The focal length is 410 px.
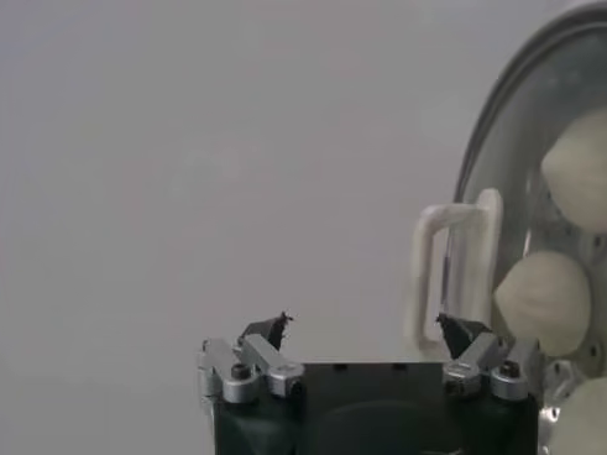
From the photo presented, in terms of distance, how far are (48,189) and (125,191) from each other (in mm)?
94

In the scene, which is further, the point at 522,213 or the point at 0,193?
the point at 0,193

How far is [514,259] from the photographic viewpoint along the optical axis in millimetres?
334

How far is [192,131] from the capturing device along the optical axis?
57.4cm

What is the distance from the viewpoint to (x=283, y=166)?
577 millimetres

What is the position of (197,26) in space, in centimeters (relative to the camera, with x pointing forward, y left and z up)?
(58.9, 14.8, 28.1)

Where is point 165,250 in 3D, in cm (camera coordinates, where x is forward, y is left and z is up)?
(55.9, 18.2, -3.1)

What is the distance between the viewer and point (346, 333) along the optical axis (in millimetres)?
560

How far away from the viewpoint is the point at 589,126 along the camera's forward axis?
252 millimetres

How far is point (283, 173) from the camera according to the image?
57.6 cm

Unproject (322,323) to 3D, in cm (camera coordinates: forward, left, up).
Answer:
(56.0, -2.7, -13.2)

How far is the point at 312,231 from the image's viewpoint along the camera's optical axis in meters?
0.570

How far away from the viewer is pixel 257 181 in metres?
0.574

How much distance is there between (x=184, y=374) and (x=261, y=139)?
0.332 meters

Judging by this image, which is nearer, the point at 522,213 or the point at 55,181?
the point at 522,213

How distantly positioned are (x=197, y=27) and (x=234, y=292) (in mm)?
372

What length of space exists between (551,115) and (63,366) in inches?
23.88

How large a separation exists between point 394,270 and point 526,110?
0.319m

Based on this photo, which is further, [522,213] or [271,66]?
[271,66]

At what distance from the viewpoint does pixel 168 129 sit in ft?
1.878

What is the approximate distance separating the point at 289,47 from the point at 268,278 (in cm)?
33.1
